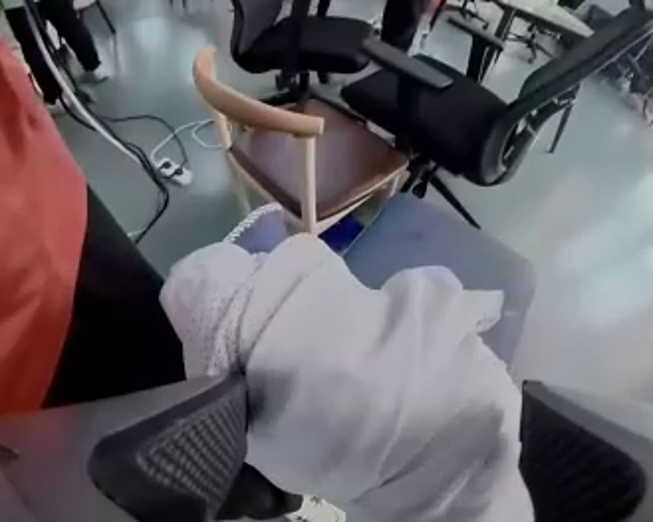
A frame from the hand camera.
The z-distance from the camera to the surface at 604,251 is 1.23 m.
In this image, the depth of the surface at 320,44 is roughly 1.03 m.
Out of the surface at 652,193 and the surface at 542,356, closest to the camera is the surface at 542,356.
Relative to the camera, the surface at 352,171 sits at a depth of 0.82 m.
